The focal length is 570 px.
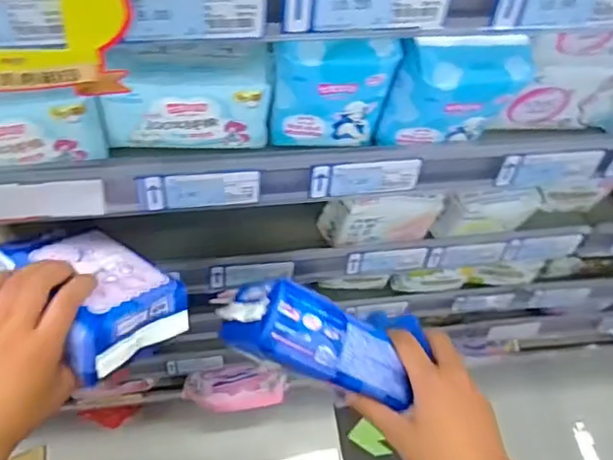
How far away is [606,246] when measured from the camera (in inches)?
30.17

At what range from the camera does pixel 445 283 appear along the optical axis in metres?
0.860

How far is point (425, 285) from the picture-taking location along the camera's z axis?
86.1 centimetres

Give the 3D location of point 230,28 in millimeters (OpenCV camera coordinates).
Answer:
(-42, -111, 298)

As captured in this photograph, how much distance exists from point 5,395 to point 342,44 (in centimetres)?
33.2

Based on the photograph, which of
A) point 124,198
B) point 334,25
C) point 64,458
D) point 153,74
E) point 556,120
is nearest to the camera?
point 334,25

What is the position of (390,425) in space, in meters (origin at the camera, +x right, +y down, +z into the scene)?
(0.062, 0.146, 0.477)

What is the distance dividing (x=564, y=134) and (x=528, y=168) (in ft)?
0.188

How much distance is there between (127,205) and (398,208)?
0.289 metres

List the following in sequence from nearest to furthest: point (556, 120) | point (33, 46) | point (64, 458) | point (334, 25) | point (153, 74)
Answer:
point (33, 46) < point (334, 25) < point (153, 74) < point (556, 120) < point (64, 458)

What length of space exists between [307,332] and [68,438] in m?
0.935

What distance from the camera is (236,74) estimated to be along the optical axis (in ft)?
1.303

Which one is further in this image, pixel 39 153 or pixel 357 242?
pixel 357 242

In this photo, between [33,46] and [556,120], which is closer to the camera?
[33,46]

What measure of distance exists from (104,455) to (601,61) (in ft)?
3.834

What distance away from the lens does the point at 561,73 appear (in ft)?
1.541

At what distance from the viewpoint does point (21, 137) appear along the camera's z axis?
387 mm

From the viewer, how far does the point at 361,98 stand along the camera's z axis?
1.396 feet

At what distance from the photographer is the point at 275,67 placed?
41.5cm

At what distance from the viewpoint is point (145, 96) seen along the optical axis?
0.398 metres

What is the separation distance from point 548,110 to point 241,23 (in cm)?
32.1

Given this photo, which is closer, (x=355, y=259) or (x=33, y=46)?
(x=33, y=46)

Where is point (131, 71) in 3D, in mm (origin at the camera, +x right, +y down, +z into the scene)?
(-124, -112, 384)
